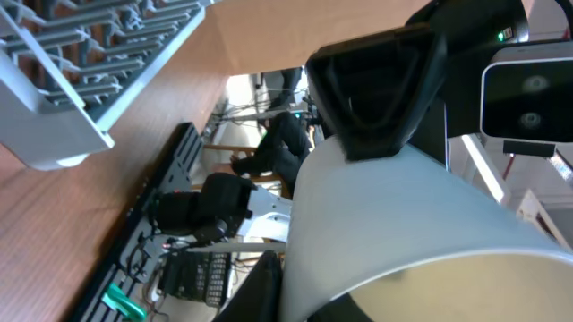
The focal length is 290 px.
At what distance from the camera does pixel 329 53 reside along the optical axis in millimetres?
141

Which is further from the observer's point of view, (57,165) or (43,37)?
(57,165)

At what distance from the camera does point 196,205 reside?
41.2 cm

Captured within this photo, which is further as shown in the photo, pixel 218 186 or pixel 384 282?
pixel 218 186

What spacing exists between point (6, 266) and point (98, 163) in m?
0.143

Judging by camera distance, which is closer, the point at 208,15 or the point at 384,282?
the point at 384,282

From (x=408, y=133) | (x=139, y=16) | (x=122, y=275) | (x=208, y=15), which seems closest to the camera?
(x=408, y=133)

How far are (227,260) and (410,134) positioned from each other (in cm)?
212.1

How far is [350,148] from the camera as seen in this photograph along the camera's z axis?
96 millimetres

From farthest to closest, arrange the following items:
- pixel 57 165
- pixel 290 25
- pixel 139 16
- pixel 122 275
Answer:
pixel 290 25 > pixel 139 16 > pixel 122 275 > pixel 57 165

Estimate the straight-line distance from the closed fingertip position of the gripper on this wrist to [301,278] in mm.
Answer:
29

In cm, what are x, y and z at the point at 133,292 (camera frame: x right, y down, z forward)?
(-21.5, 18.2, 40.0)

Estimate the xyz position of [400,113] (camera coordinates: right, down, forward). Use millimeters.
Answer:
(40, -17, 103)

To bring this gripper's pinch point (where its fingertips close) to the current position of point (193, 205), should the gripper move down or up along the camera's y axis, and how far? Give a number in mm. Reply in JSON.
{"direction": "down", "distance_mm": 29}

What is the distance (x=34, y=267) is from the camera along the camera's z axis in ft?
0.956

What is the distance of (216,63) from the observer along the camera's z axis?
0.758 metres

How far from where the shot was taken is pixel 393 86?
0.453 feet

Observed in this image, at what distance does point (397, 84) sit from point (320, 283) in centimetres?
10.7

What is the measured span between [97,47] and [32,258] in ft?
0.834

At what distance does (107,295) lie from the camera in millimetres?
347

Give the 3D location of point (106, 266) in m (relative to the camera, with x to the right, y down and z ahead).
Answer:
(-0.229, 0.132, 0.364)

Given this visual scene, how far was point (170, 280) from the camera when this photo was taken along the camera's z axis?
199.3cm

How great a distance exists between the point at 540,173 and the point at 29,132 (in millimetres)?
4227

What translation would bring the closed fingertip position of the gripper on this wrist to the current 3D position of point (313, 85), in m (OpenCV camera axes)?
(0.012, -0.068, 0.035)

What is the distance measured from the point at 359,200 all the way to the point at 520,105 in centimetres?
12.2

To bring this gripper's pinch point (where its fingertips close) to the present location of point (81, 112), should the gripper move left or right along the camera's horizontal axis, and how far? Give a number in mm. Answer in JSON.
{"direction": "left", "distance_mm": 173}

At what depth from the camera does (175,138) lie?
0.551m
